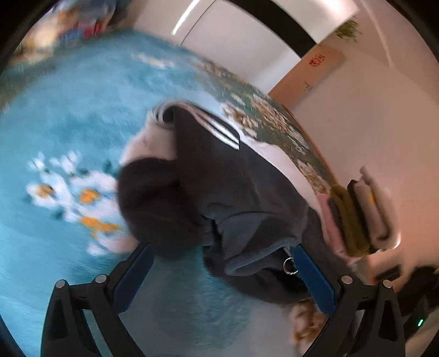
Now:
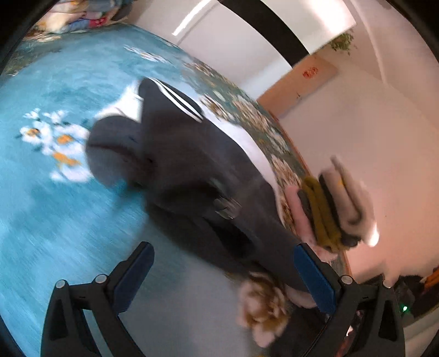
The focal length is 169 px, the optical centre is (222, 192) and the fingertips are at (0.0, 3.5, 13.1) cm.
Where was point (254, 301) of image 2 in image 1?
[301, 321]
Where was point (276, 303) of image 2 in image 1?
[316, 318]
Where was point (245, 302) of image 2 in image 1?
[295, 323]
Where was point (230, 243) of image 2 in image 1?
[285, 280]
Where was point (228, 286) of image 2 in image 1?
[281, 314]
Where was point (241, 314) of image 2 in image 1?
[291, 334]
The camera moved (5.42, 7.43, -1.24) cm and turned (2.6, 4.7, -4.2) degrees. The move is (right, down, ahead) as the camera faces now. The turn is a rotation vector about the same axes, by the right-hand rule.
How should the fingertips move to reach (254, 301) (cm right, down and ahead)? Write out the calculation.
Same point in image 1: (301, 321)
Lens distortion: too large to triangulate
Estimated depth: about 22.0 cm
Right of the camera: about 5.1 cm
Down from the camera: about 17.1 cm
From the fingertips = (right, down, depth) - fingertips = (5.1, 17.1, 22.0) - (0.0, 3.5, 13.1) = (5.1, 13.6, 8.9) cm
Between the fingers? no
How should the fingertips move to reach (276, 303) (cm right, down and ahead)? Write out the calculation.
Same point in image 1: (316, 318)
Lens distortion: too large to triangulate
Estimated depth: about 24.2 cm
Right of the camera: about 9.8 cm
Down from the camera: about 19.9 cm
From the fingertips = (right, down, depth) - fingertips = (9.8, 19.9, 24.2) - (0.0, 3.5, 13.1) = (9.8, 16.4, 11.1) cm
Between the fingers? no
